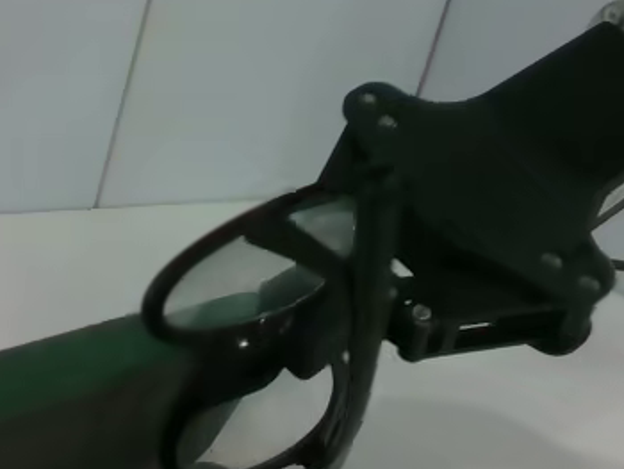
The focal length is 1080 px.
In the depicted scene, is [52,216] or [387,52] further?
[387,52]

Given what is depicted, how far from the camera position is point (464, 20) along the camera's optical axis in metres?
0.93

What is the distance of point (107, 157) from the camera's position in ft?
2.09

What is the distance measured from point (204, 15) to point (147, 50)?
0.05 m

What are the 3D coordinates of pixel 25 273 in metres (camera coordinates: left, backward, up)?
(0.138, -0.515, -0.019)

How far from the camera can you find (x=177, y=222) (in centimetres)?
67.7

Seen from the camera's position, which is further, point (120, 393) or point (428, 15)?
point (428, 15)

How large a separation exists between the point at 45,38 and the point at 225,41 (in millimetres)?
158

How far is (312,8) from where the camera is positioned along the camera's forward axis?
75.9 centimetres

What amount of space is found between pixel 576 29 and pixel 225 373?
645mm

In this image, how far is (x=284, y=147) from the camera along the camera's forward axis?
31.50 inches

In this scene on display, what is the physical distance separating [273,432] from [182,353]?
15.8 cm

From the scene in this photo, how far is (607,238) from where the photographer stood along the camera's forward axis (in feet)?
2.87

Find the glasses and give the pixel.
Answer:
(257, 330)

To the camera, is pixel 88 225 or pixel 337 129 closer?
pixel 88 225

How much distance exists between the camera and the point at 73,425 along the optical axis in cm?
26.5

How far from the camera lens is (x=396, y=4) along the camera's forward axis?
861 mm

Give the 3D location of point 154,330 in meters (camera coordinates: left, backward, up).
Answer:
(0.041, -0.279, -0.025)
